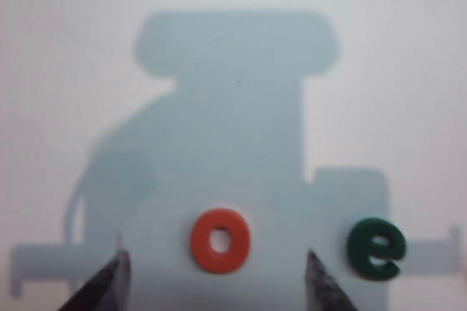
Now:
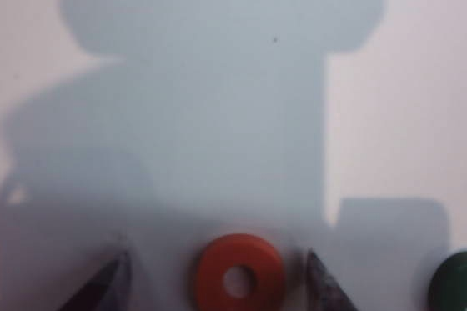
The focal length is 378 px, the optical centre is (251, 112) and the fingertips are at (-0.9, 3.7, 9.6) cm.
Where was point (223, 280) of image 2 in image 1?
[210, 236]
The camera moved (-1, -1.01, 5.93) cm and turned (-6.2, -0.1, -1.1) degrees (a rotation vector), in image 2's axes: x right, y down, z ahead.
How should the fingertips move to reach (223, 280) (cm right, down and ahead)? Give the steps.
In image 1: (210, 236)
Lens distortion: small
With the camera's turn undone = (210, 236) rotated by (6.2, 0.1, 1.1) degrees = (210, 191)
Shift in y = 191 - 280 = -89 px
Pixels from centre = 191 - 112 = 79 px
Depth = (focal length × move down - pixels from centre × move ahead) / shift = (378 × (-1.01) - 79 × 5.93) / (-89) = (-381.78 - 468.47) / (-89) = -850.25 / (-89) = 9.6 cm
Right of the camera = (x - centre x) × depth / focal length = (223 - 251) × 9.6 / 378 = -0.7 cm
Down from the camera = (y - centre y) × depth / focal length = (280 - 112) × 9.6 / 378 = 4.3 cm
From the fingertips = (right, down, depth) - fingertips = (-0.7, 4.3, 9.6) - (-0.9, 3.7, 9.6) = (0.2, 0.6, 0.0) cm
Is that point where the fingertips would close? yes
